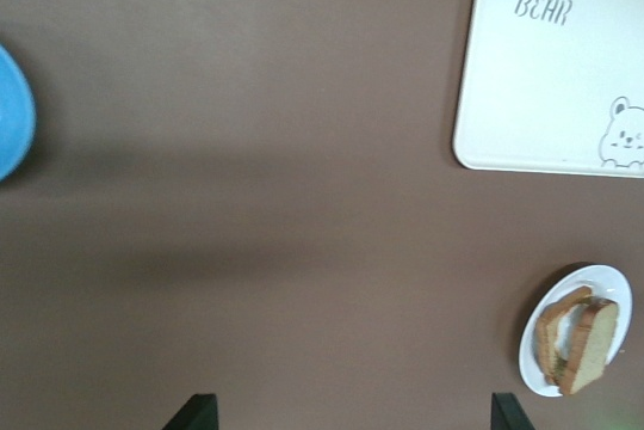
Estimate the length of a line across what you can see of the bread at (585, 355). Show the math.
Physical span ≈ 14.7 cm
Edges: (574, 393), (604, 298)
Apparent span = √((604 - 574)² + (393 - 298)²) = 100 px
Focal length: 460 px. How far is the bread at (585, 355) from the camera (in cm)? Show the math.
Depth = focal length · physical span / apparent span = 460 · 14.7 / 100 = 67.6 cm
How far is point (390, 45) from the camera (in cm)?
47.8
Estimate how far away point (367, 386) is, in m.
0.599
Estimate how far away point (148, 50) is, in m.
0.389
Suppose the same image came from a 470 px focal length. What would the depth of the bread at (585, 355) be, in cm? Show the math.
Depth = focal length · physical span / apparent span = 470 · 14.7 / 100 = 69.1 cm
